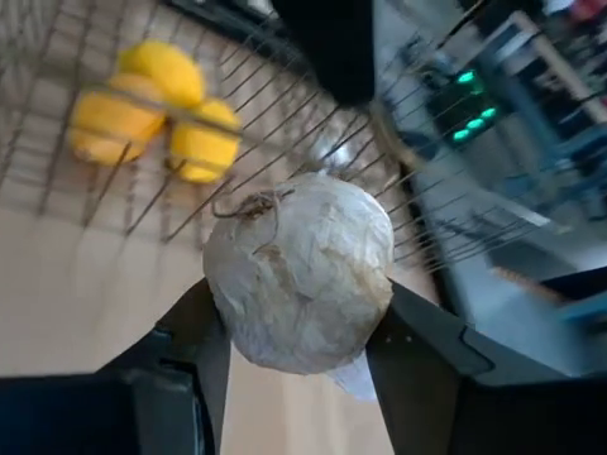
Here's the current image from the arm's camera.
How wide is the garlic bulb at pixel (299, 253), so I know how far to open the claw? [mm] Just the number.
39
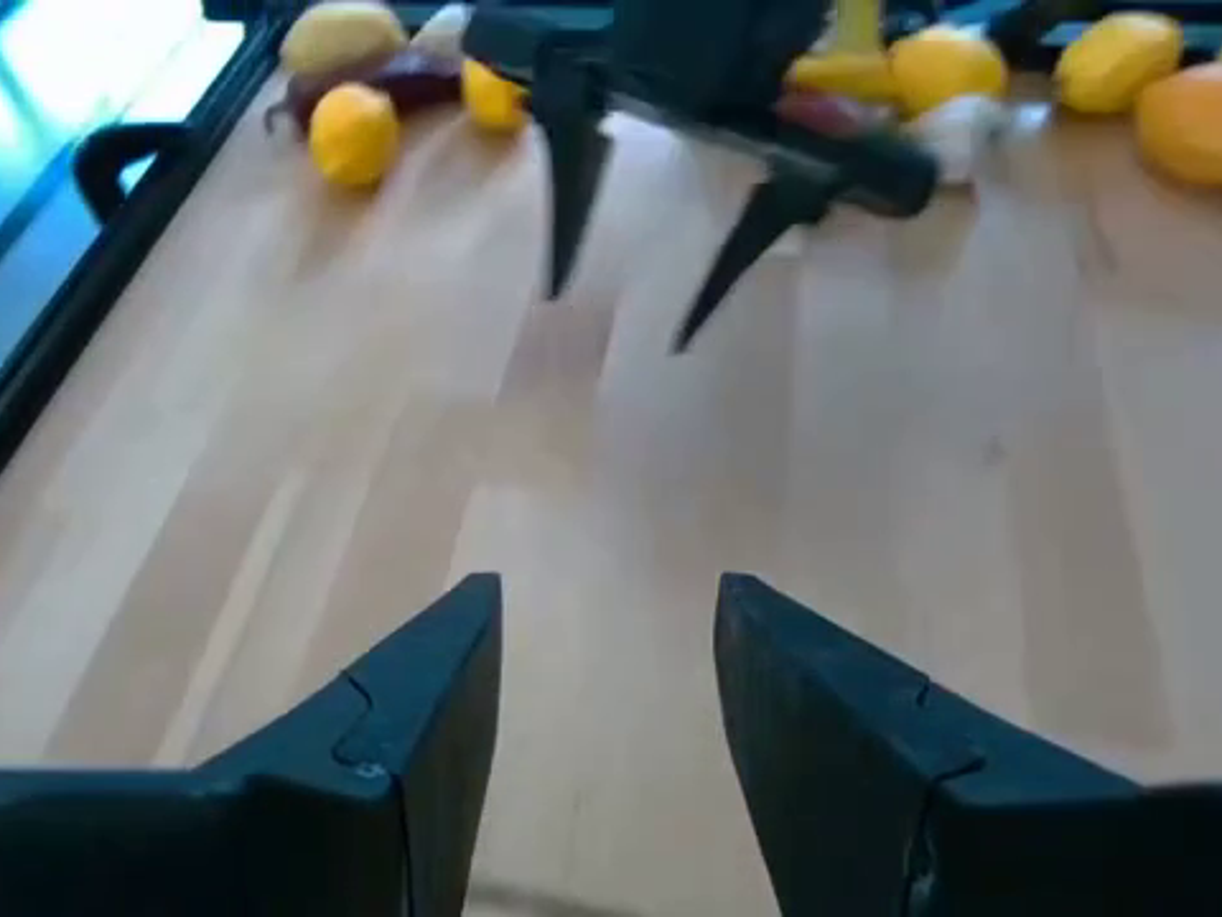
How wide is the yellow lemon at pixel (355, 136), so I know how far to open the claw? [mm] Just the number.
53
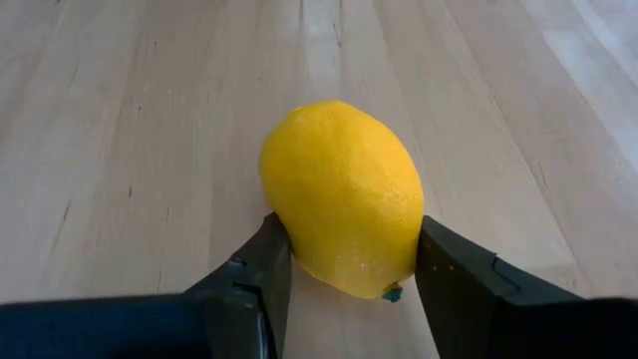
How wide is the lemon, so I know how far to open the claw? [mm] Just the number.
42
